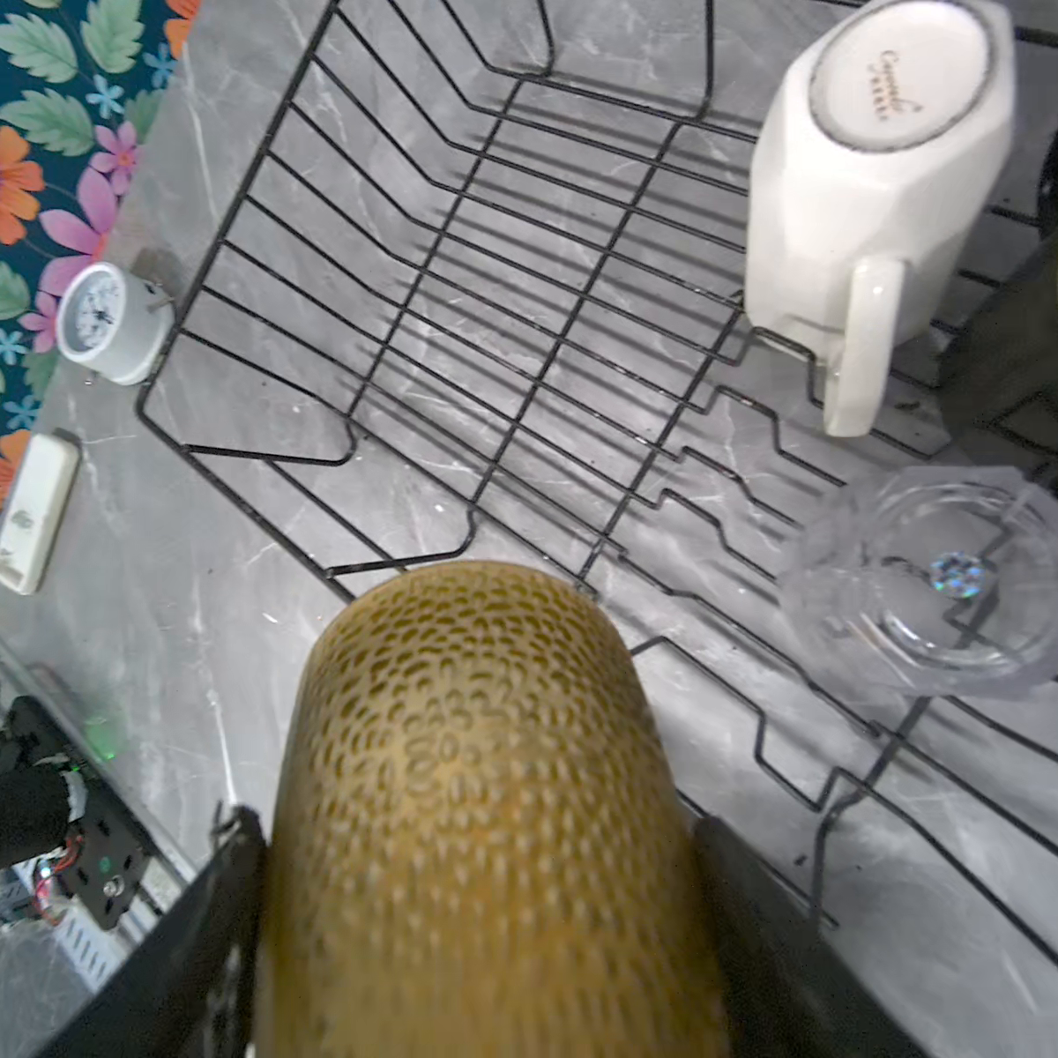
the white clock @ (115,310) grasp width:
4 inches
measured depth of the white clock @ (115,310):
19 inches
